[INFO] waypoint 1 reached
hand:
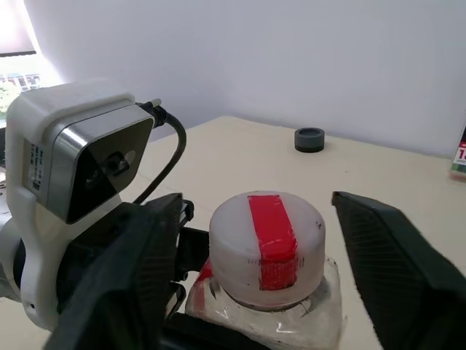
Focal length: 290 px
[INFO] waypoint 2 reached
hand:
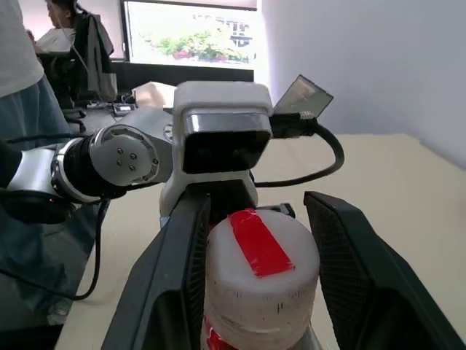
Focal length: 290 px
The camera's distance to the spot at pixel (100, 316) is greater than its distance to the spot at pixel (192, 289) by 24.0 centimetres.
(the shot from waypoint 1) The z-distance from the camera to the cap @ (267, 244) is 8.1 centimetres.
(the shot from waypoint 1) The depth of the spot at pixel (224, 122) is 81.0 centimetres.
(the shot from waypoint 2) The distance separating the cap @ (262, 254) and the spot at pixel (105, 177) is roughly 21.1 centimetres.
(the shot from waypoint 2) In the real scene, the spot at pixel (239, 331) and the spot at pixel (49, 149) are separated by 26.8 centimetres, point to point.
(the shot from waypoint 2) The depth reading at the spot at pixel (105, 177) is 25.3 centimetres.
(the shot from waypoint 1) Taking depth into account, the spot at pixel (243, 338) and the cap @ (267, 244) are 3.7 centimetres apart.
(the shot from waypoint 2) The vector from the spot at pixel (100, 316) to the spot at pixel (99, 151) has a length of 18.2 centimetres.
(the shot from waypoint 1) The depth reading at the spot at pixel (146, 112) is 12.4 centimetres.
